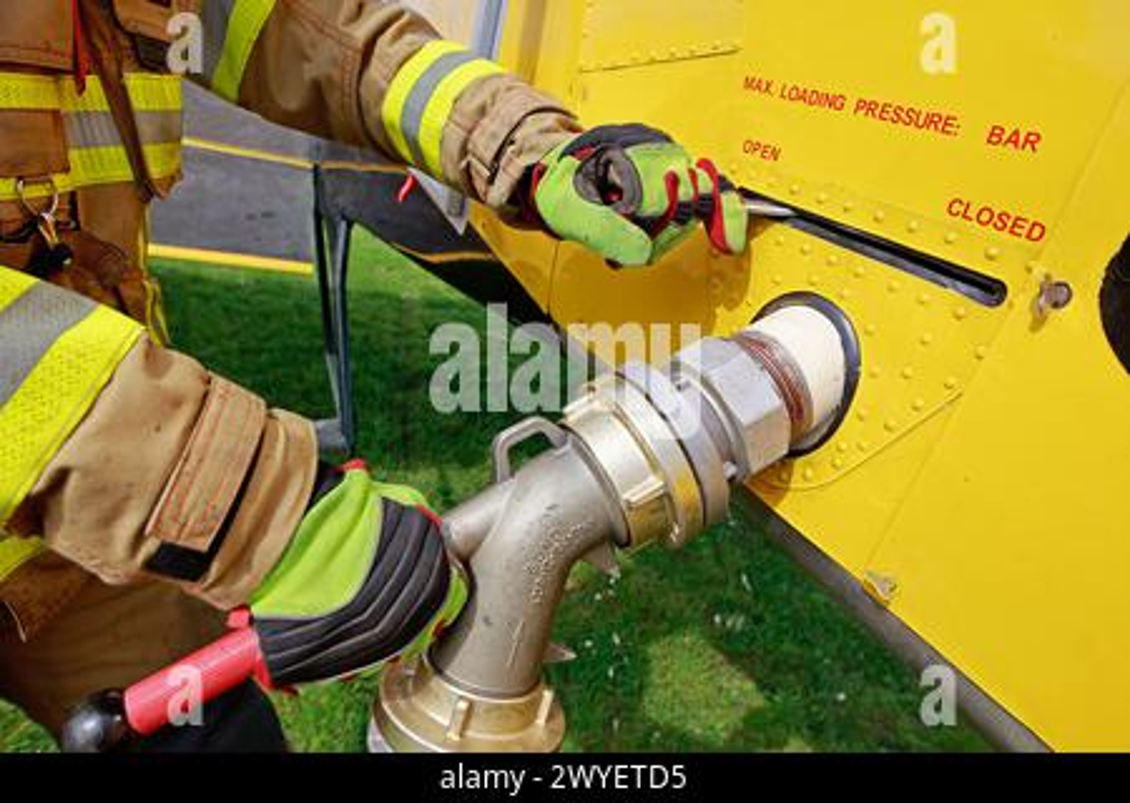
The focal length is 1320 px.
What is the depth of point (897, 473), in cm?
97.2
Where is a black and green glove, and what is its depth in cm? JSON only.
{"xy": [634, 196], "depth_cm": 100.2}
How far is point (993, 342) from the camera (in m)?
0.917
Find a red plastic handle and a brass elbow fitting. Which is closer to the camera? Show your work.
Red plastic handle: pixel (194, 681), depth ≈ 80.6 cm
Brass elbow fitting: pixel (603, 508), depth ≈ 92.1 cm
Comparison: 80.6 < 92.1
Closer: red plastic handle
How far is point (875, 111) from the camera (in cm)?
96.7
